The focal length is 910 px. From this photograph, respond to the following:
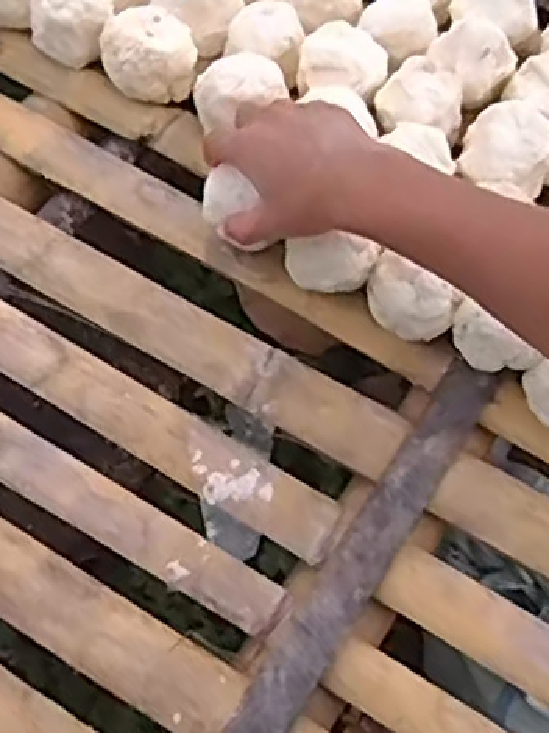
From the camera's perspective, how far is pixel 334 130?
0.56 metres

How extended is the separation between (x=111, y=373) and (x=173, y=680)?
208mm

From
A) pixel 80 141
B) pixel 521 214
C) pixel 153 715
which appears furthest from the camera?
pixel 80 141

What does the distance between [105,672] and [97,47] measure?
0.47m

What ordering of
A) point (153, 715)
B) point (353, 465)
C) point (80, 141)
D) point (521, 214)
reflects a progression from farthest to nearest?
1. point (80, 141)
2. point (353, 465)
3. point (153, 715)
4. point (521, 214)

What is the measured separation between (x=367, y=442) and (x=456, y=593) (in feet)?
0.37

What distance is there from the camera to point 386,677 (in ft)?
1.88

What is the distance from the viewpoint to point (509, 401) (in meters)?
0.64

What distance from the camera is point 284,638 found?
574 millimetres

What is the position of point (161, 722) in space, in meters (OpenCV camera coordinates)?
(-0.067, 0.211, 0.557)

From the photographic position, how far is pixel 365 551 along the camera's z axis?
1.933 feet

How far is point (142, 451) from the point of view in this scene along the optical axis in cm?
62.5

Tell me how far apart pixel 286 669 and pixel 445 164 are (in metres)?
0.37

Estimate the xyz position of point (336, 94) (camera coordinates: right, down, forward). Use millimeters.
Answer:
(48, -212, 696)

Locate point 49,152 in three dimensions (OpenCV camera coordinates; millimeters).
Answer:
(-179, -171, 718)

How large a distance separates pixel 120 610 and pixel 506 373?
0.30m

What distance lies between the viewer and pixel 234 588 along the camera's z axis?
0.59 metres

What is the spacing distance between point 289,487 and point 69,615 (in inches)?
6.29

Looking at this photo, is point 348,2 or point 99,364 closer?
point 99,364

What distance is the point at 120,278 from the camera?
672 mm

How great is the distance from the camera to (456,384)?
64.4 cm

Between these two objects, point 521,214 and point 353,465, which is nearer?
point 521,214

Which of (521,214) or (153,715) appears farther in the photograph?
(153,715)
